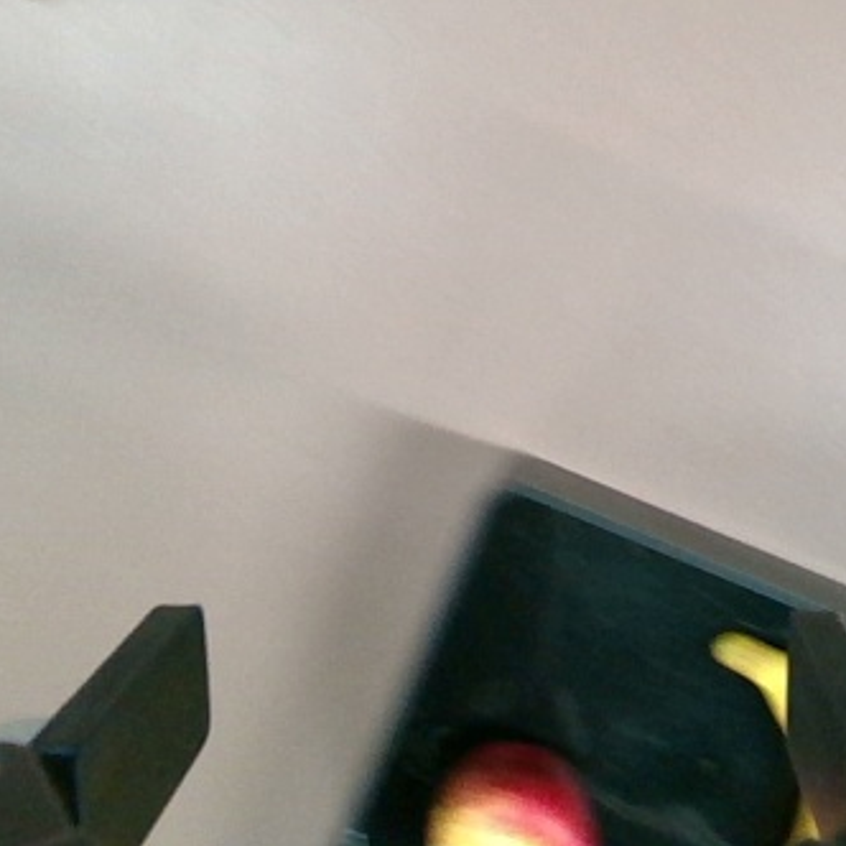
the apple seen at <513, 819> forward offset from the gripper tips along the gripper's pointing direction = 249 millimetres
